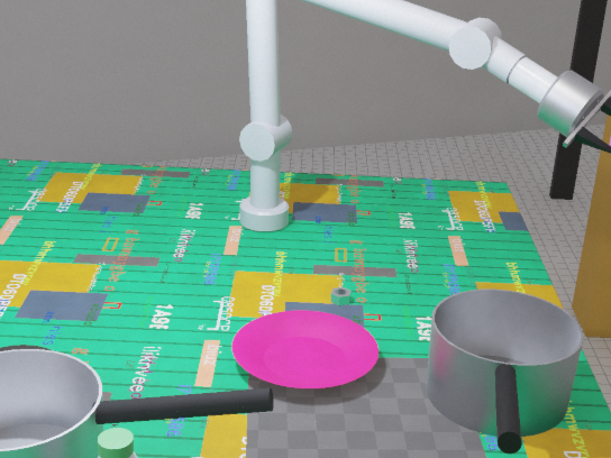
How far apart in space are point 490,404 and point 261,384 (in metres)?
0.268

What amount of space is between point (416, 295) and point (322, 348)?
0.204 meters

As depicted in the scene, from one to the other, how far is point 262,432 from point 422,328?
0.310 m

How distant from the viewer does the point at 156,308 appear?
1276 millimetres

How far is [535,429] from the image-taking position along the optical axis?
104.9 centimetres

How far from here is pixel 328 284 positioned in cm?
135.7

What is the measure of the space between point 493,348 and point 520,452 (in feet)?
0.619

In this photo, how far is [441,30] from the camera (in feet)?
4.342

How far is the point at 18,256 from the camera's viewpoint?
139.7 cm

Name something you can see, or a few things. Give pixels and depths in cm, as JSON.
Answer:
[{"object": "nut", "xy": [340, 296], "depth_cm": 129.7}, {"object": "pot", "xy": [505, 340], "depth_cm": 118.1}]

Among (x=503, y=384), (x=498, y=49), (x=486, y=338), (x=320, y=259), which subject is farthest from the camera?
(x=320, y=259)

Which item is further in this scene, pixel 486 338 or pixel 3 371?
pixel 486 338

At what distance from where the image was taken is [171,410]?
0.900 m

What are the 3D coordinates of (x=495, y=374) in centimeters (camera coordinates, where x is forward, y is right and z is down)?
(100.0, 20.0, 15.3)

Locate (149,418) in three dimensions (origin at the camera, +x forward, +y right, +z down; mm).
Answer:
(905, -147, 179)

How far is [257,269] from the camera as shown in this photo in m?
1.389

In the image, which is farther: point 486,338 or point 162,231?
point 162,231

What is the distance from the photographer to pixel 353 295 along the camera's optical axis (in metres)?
1.329
